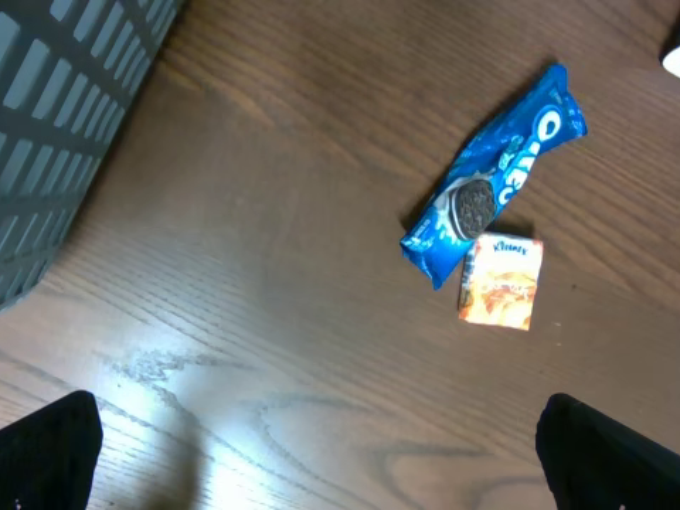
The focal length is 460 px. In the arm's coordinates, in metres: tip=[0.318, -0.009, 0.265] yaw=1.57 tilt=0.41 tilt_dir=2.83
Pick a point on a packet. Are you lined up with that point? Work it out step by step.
Packet: at (541, 125)
Going straight down, the gripper lands at: (267, 276)
Offset right in the image ≈ 0.199 m
Offset up in the image ≈ 0.116 m
Image right, in the arm's axes = (cos(yaw), sin(yaw)) = (cos(1.57), sin(1.57)) = (0.001, 1.000)
Image up, in the arm's axes = (-sin(yaw), cos(yaw)) = (-1.000, 0.001)
Move = offset right × image right + offset up × image up = 0.199 × (0.001, 1.000) + 0.116 × (-1.000, 0.001) = (-0.116, 0.199) m
Goal = tip + move = (0.318, -0.009) + (-0.116, 0.199) = (0.202, 0.190) m
Distance to move = √((-0.116)² + 0.199²) = 0.230 m
Lined up (within 0.02 m)? 0.230 ≥ 0.02, so no
